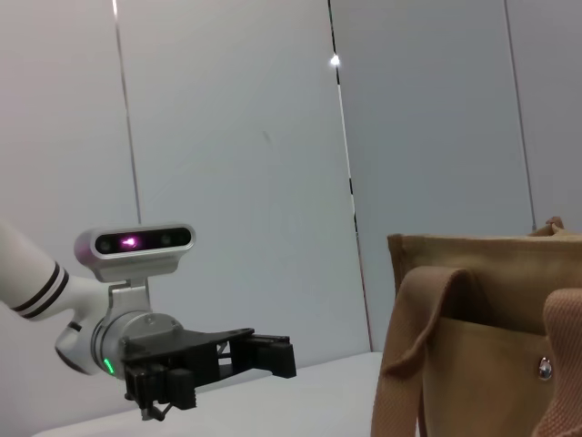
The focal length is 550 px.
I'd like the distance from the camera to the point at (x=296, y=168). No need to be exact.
1.04 meters.
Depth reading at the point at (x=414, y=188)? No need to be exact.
0.93 meters.
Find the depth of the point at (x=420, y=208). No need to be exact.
0.92 meters.
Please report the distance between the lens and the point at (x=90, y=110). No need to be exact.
0.87 meters.
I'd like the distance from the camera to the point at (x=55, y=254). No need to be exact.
0.84 meters.
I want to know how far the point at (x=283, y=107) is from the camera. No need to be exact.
1.04 meters.
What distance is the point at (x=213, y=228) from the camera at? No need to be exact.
0.96 meters.
